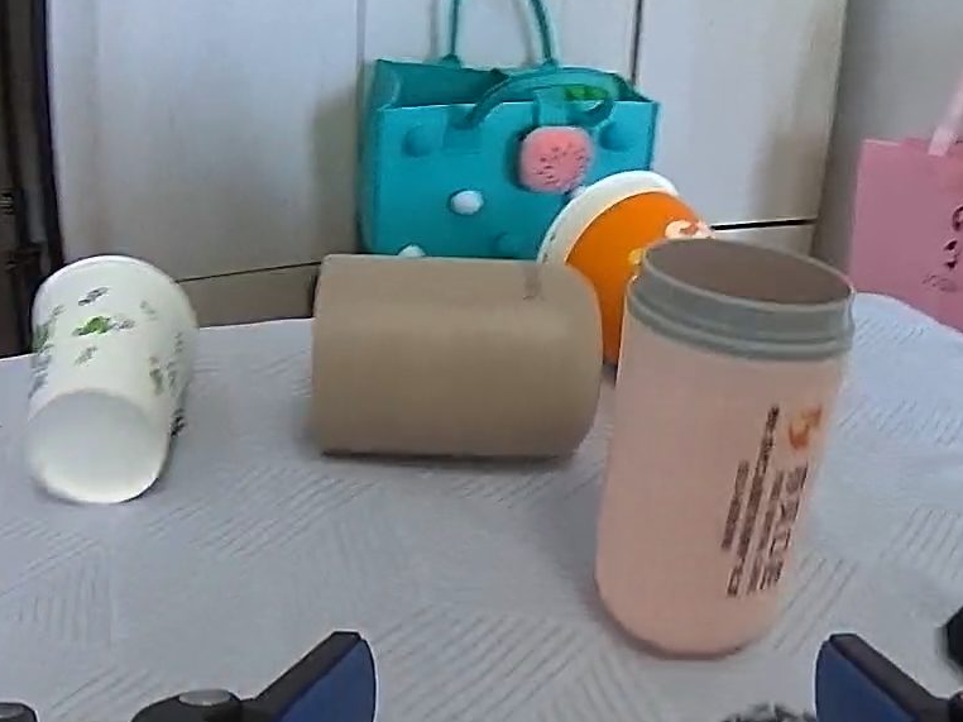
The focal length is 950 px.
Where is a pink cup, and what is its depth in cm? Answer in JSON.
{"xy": [724, 458], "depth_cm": 24.0}
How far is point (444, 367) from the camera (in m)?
0.329
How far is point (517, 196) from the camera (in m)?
0.917
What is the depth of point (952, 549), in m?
0.343
